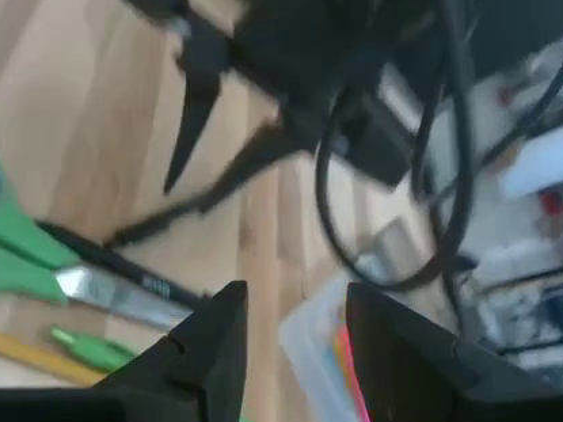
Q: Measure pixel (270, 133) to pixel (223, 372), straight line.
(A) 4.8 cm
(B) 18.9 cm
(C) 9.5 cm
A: B
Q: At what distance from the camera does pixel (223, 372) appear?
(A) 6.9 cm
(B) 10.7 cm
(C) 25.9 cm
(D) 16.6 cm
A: A
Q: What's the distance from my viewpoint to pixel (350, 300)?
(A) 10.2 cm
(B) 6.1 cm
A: A
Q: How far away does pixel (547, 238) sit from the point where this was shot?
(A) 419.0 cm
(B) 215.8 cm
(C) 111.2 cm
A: A
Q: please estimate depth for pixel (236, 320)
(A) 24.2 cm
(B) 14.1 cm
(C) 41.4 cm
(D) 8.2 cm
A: D
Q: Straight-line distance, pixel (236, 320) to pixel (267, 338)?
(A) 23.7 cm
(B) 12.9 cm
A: A
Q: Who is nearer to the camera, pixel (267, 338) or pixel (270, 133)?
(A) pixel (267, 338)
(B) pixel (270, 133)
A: B
